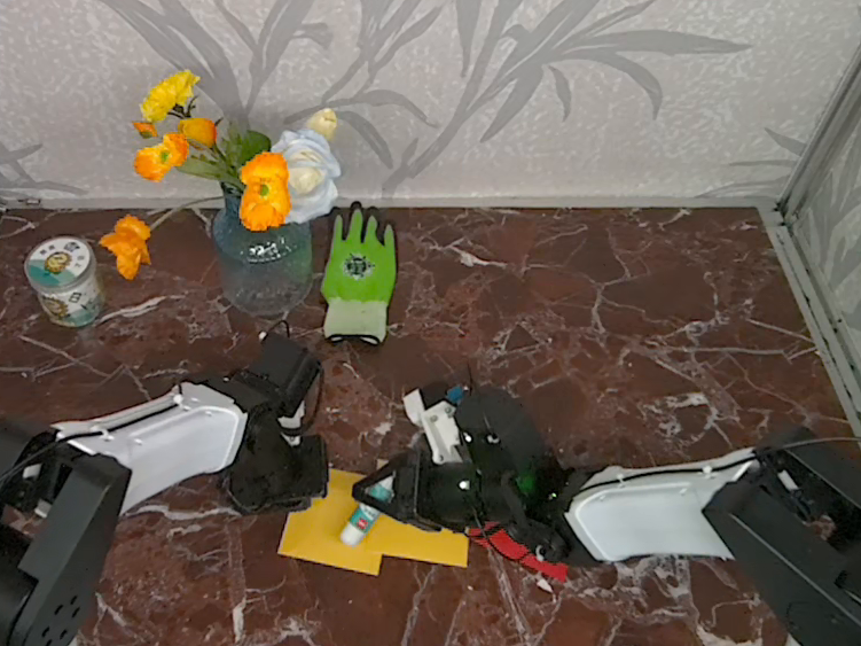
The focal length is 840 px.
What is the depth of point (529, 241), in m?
1.196
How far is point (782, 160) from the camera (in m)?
1.216
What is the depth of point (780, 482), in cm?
55.2
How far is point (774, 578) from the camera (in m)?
0.497
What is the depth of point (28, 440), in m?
0.509
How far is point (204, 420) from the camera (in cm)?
63.7
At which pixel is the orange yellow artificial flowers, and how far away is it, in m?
(291, 178), 0.798 m
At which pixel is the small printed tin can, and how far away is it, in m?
(67, 281), 1.050 m
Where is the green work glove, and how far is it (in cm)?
(358, 281), 113.7 cm
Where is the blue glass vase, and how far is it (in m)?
(266, 274), 1.112 m
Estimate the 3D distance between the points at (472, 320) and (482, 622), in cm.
38.6
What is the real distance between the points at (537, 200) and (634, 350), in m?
0.290
